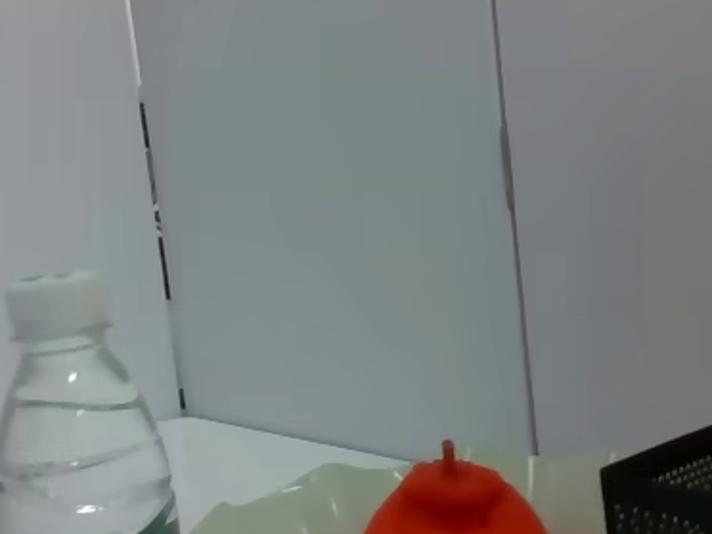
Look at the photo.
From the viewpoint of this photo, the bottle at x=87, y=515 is 374 mm away.
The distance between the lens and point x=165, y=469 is 401 mm.
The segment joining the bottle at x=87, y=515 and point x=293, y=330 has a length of 481 mm.
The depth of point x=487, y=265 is 685 mm.
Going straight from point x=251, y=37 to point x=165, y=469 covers 491 mm.
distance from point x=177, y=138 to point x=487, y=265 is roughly 349 mm
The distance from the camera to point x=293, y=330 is 852 mm.
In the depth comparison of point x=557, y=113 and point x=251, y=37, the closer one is point x=557, y=113.
